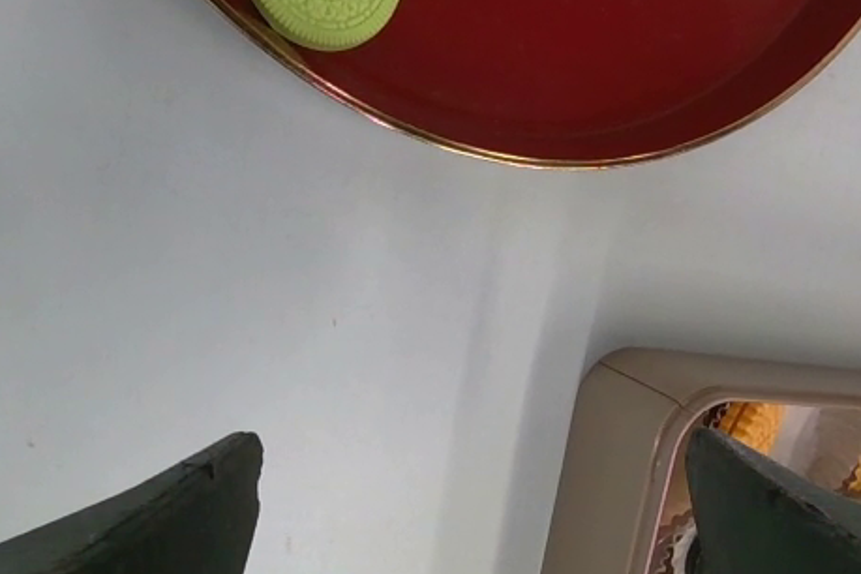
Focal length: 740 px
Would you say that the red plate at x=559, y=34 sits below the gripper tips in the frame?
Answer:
No.
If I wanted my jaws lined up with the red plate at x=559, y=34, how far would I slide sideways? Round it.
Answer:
Around 3 cm to the right.
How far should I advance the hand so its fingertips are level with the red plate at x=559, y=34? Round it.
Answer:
Around 15 cm forward.
